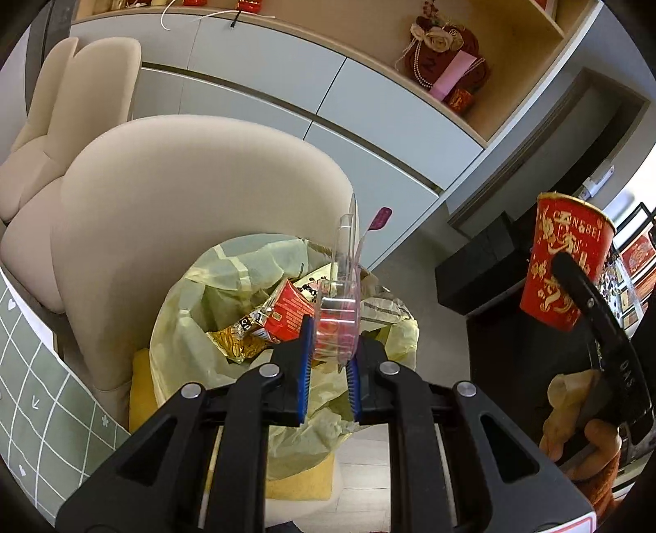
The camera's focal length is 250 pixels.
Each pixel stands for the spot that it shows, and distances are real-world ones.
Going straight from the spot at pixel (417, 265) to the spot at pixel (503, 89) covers 135.1 cm.
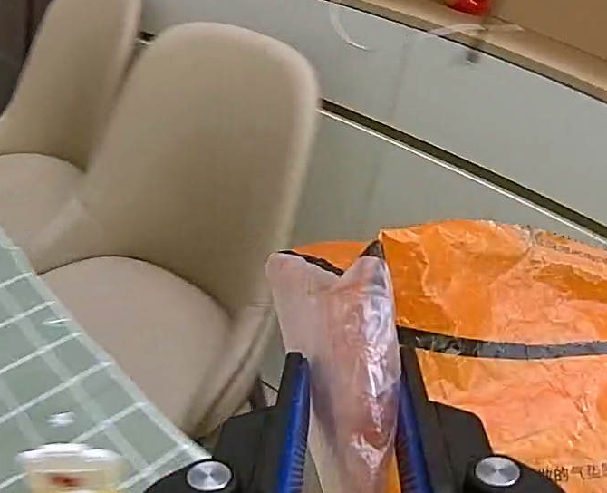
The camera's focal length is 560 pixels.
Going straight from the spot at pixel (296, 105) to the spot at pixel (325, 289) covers 71.7 cm.
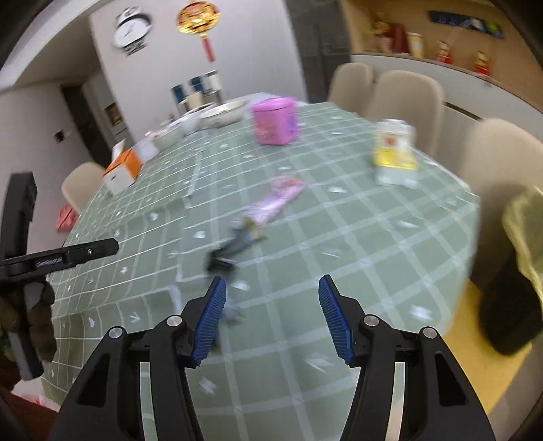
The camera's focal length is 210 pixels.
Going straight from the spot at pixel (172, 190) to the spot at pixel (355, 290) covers 37.6 cm.
